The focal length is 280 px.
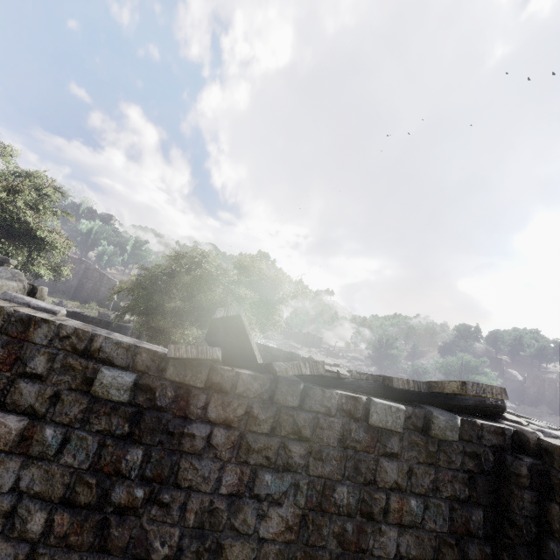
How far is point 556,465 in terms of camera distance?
13.1 feet

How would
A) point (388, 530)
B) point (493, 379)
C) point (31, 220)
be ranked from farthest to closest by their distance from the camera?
point (493, 379) > point (31, 220) > point (388, 530)

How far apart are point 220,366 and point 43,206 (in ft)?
72.8

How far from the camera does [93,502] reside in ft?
11.3

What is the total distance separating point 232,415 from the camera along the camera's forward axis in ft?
12.8

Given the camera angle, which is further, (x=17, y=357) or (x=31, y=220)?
(x=31, y=220)

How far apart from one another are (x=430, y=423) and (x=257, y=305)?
28747 millimetres

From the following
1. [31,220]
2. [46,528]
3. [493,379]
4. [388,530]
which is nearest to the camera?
[46,528]

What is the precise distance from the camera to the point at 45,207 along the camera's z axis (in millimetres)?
18703

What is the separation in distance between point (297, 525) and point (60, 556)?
286 cm

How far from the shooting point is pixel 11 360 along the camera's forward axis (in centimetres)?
352

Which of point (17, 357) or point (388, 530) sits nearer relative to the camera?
point (17, 357)

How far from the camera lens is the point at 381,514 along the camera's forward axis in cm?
396

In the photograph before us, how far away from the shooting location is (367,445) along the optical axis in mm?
4105

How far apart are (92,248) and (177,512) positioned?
90.0 meters

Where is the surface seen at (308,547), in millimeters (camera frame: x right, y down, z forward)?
(380, 3576, 3746)

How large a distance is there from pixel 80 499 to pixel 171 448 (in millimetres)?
1137

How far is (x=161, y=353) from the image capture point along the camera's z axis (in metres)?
3.87

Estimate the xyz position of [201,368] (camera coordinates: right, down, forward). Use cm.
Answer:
(-108, 123, 387)

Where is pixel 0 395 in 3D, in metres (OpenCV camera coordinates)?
(-3.44, 1.42, 3.45)

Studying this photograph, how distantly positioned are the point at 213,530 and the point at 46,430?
2450 millimetres

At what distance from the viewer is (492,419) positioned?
510cm

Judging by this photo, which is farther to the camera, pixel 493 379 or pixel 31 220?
pixel 493 379
